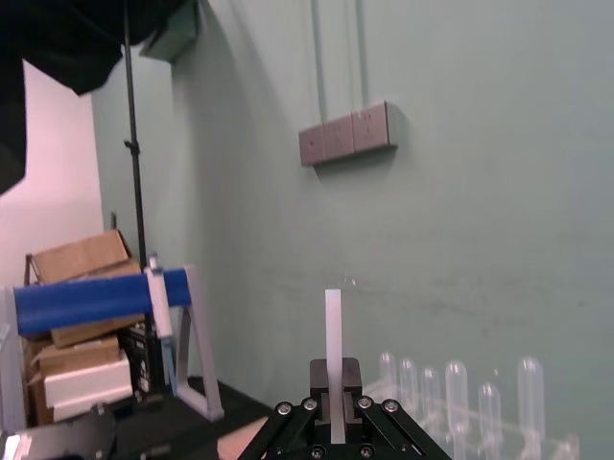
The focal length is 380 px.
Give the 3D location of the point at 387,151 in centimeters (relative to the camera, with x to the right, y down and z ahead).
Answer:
(15.9, -17.5, 78.5)

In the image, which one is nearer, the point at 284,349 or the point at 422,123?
the point at 422,123

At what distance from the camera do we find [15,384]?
54.7 centimetres

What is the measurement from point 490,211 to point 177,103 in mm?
1262

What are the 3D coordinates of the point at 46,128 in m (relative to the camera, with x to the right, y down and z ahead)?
(-1.510, -0.614, 2.137)

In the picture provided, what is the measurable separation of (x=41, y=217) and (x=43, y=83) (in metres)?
0.761

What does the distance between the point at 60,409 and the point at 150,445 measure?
45.99 inches

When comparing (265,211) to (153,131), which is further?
(153,131)

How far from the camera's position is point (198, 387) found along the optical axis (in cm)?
79.5

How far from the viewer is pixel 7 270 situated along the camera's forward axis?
2024mm

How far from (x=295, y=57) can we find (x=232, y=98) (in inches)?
12.15

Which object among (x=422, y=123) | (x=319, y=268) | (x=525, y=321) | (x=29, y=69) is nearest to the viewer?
(x=525, y=321)

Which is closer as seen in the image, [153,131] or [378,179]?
[378,179]

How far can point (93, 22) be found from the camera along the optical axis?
1018 millimetres

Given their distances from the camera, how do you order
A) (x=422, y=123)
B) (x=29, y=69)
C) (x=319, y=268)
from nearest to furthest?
1. (x=422, y=123)
2. (x=319, y=268)
3. (x=29, y=69)

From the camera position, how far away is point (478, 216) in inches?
25.93

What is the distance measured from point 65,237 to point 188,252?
1.192m

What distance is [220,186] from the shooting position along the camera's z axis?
1286mm

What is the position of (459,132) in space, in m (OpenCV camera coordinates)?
(0.265, -0.185, 0.672)

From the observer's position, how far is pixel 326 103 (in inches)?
35.32

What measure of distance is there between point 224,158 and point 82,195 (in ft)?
4.908

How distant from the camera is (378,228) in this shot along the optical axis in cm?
81.7

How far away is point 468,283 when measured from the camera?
0.680 meters
